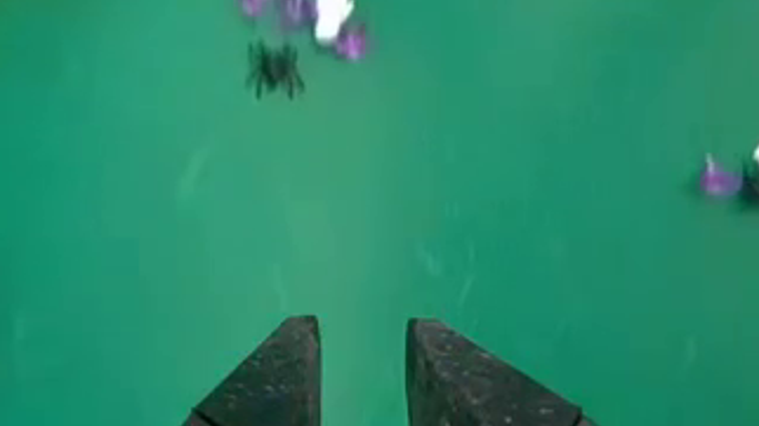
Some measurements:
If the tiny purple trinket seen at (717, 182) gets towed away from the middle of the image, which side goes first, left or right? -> right
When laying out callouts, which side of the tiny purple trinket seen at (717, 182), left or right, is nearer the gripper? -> left
